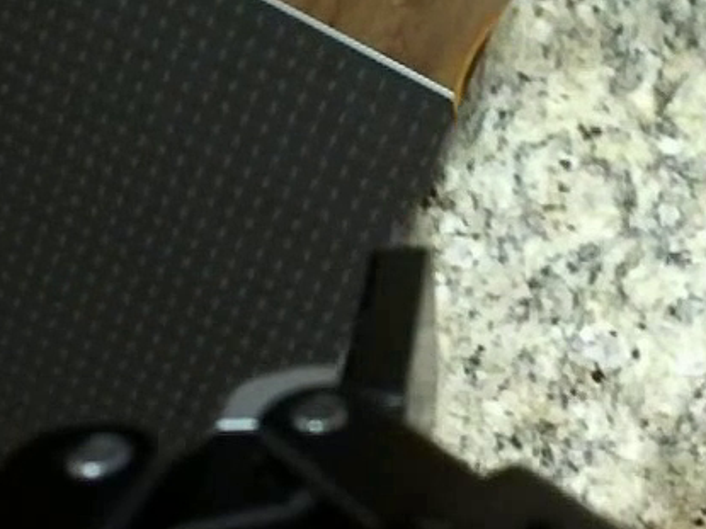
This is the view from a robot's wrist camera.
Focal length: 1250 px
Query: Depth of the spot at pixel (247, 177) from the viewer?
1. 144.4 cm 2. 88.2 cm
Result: 1. 144.4 cm
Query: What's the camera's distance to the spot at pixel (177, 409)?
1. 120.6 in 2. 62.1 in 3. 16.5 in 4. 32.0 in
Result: 2. 62.1 in
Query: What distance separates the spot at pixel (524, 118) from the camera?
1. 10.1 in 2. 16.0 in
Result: 2. 16.0 in
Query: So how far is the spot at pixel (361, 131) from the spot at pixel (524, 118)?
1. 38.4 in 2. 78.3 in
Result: 1. 38.4 in
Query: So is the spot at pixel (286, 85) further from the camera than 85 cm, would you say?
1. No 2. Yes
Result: 2. Yes
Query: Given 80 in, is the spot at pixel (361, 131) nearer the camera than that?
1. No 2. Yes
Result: 2. Yes
